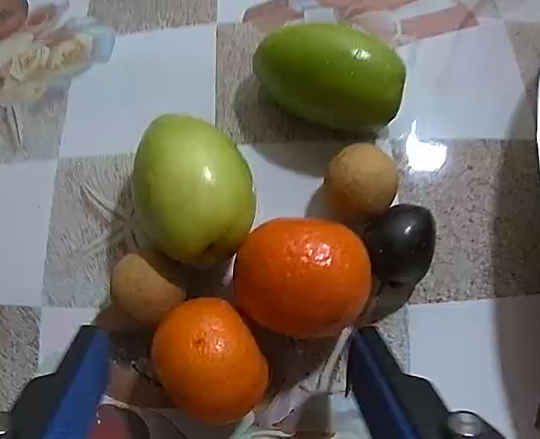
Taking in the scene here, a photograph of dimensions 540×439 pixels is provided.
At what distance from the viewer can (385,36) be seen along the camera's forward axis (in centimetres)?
18.2

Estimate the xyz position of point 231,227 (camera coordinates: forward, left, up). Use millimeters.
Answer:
(132, 11, -2)

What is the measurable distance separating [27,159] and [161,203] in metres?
0.088

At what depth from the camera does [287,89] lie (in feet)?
0.499

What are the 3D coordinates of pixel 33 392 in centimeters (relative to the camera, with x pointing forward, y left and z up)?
(7.8, 4.7, -3.5)

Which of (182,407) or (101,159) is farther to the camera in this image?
(101,159)

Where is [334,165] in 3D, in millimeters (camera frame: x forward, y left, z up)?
(145, -21, 17)

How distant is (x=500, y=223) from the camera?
15.6 cm

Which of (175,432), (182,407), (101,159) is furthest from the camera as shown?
(101,159)

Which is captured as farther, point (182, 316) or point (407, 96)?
point (407, 96)

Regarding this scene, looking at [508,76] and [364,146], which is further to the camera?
[508,76]

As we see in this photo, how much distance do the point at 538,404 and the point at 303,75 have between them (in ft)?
0.469

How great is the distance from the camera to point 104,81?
184mm

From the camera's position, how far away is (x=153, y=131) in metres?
0.142

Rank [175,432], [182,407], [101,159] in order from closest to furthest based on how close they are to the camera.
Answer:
[182,407], [175,432], [101,159]

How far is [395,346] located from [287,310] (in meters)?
0.048

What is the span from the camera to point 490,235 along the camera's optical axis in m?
0.155

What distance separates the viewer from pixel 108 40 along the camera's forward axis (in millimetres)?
191

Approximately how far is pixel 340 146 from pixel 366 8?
72mm

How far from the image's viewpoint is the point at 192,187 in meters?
0.130

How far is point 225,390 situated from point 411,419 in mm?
56

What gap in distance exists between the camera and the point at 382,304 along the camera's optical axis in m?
0.150

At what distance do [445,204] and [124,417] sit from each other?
13.7 cm
